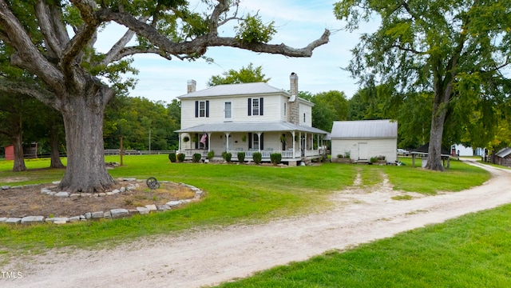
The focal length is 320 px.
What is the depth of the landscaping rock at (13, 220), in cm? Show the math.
Edge pixels: (5, 220), (20, 220)
Physical span ≈ 33.9 cm
Span in the image = 20 − 5 = 15 px
Depth = focal length × physical span ÷ span in the image = 320 × 33.9 ÷ 15 = 723.2 cm
